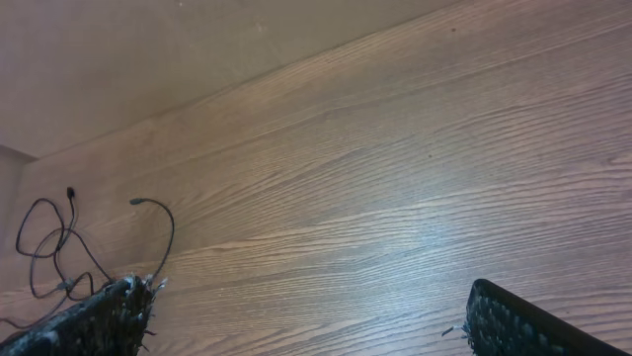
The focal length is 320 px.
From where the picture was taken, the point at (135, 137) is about 83.0 cm away.
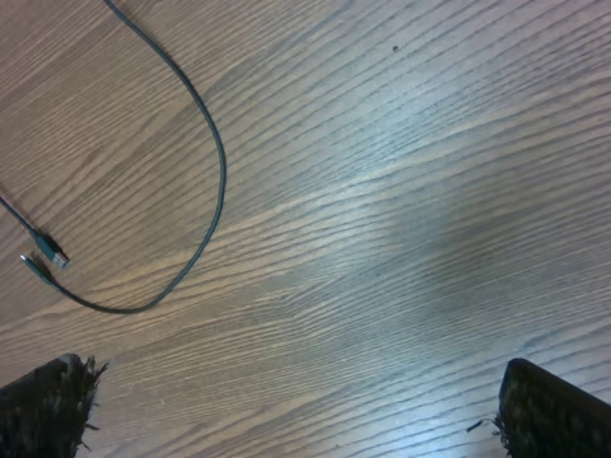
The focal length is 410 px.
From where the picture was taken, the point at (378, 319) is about 33.7 cm away.
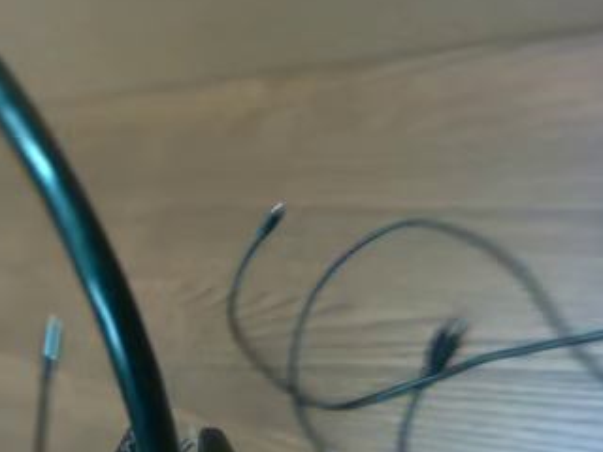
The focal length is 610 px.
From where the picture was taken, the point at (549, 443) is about 43.2 cm away.
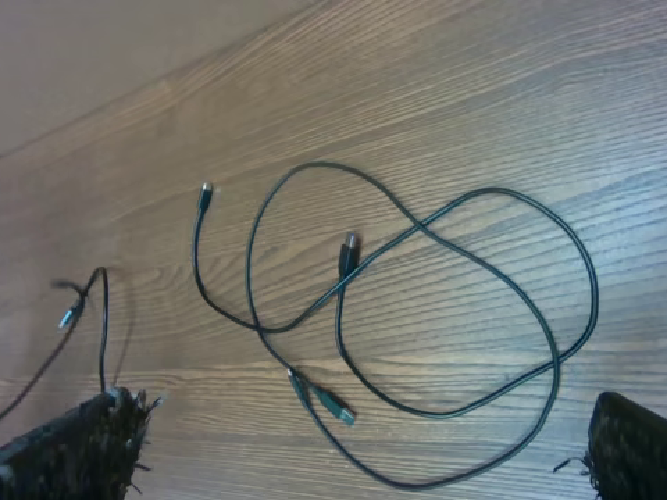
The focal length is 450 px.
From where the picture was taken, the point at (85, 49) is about 55.5 cm away.
